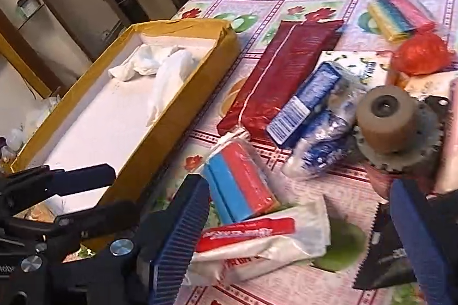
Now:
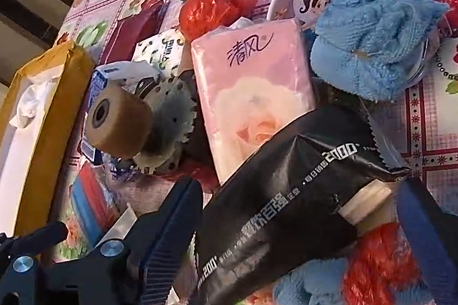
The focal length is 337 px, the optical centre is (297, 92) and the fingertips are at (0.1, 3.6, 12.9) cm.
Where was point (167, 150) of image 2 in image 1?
[411, 154]
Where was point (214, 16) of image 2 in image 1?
[439, 60]
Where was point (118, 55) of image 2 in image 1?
[291, 54]
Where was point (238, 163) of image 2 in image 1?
out of view
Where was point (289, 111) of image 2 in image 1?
out of view
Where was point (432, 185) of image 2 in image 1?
out of view
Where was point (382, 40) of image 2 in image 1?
out of view
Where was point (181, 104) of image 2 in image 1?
[425, 121]
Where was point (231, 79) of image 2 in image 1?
out of view
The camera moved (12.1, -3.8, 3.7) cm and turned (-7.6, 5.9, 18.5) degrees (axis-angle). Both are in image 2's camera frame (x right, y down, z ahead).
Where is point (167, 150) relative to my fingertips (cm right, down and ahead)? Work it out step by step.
Same point in image 1: (411, 154)
Lens distortion: too large to triangulate
Estimated depth ≈ 16.2 cm
Right of the camera ≈ -6.7 cm
Down from the camera ≈ 3.0 cm
From the fingertips = (right, down, depth) − fingertips = (-6.7, 3.0, 16.2) − (0.1, 3.6, 12.9) = (-6.8, -0.6, 3.3) cm
Would closing now pinch that exact spot? no
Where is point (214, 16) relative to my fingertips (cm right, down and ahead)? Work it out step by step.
Same point in image 1: (439, 60)
Lens distortion: too large to triangulate
Estimated depth ≈ 21.2 cm
Right of the camera ≈ -5.4 cm
Down from the camera ≈ -5.0 cm
From the fingertips = (right, down, depth) − fingertips = (-5.4, -5.0, 21.2) − (0.1, 3.6, 12.9) = (-5.5, -8.6, 8.3) cm
Would closing now pinch that exact spot? no
